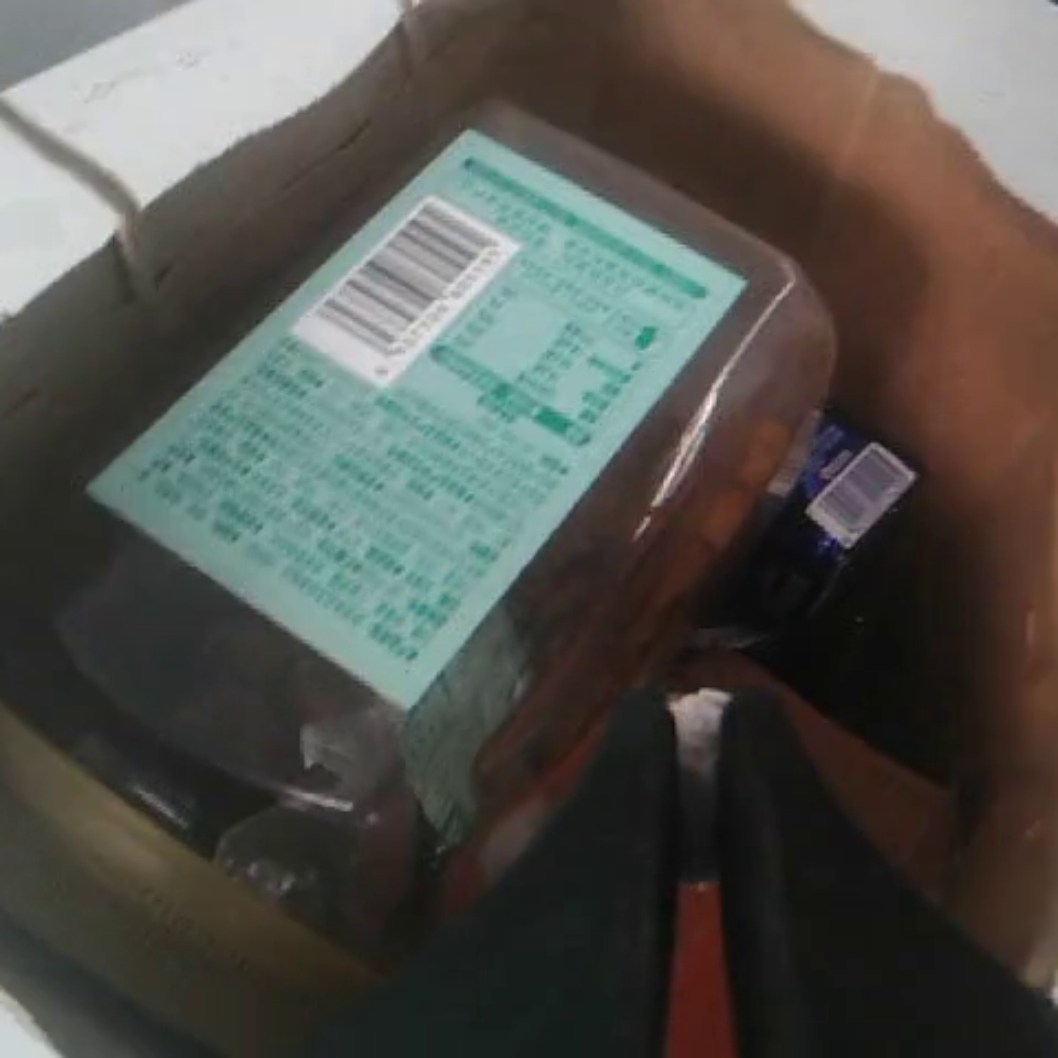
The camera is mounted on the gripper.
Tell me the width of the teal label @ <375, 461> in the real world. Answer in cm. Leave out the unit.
4.9
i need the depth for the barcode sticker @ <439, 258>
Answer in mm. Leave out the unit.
156
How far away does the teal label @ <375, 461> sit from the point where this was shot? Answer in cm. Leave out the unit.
14.0
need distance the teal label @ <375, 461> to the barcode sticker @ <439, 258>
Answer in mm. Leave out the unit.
34
